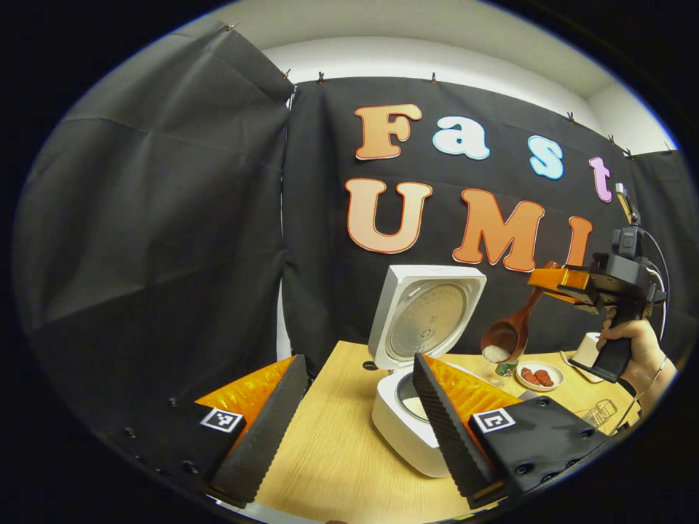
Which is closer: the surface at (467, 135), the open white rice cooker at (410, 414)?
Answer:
The open white rice cooker at (410, 414)
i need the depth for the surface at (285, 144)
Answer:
89 cm
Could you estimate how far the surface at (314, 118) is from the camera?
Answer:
86 cm
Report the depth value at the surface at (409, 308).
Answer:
37 cm
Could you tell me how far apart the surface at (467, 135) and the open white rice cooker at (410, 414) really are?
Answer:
103 cm
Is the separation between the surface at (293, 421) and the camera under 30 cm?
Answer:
No
